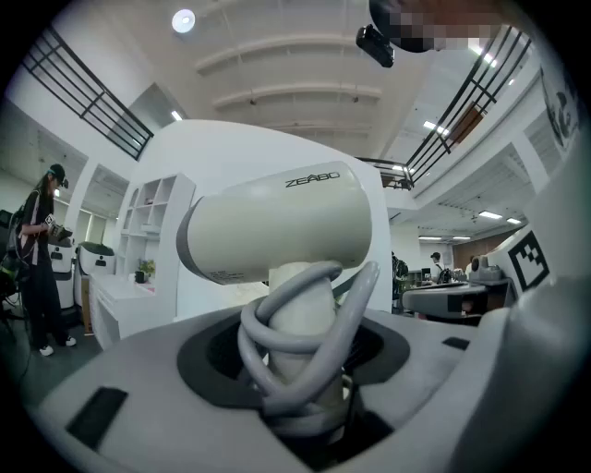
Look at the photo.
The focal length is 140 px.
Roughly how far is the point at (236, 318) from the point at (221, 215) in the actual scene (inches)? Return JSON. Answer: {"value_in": 3.0}
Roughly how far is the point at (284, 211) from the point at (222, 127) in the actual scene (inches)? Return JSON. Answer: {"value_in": 94.9}
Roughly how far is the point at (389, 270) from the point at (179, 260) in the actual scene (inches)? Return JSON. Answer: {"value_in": 76.2}
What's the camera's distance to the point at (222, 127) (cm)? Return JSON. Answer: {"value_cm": 159.6}
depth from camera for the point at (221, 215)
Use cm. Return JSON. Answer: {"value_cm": 10.0}
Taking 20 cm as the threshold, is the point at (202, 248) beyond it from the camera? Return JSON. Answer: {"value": false}
